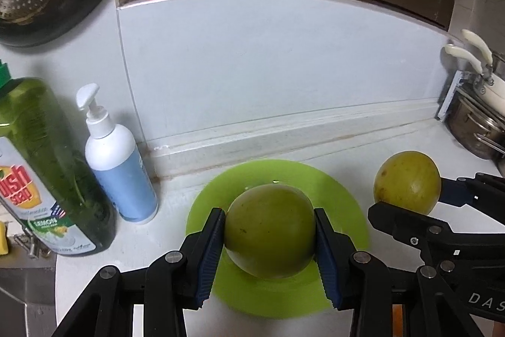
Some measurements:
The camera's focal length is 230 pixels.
(1) How far is the green plate seen at (349, 212) located from the green fruit seen at (270, 231)? A rough figure will do.
Solution: Around 0.23m.
(2) Planning a pinch grasp on the green fruit seen at (270, 231): how wide is it? A rough figure will do.
Solution: Roughly 0.04m.
(3) Which lies at a shorter distance from the camera: the green plate seen at (349, 212) or the green fruit seen at (270, 231)?
Solution: That would be the green fruit.
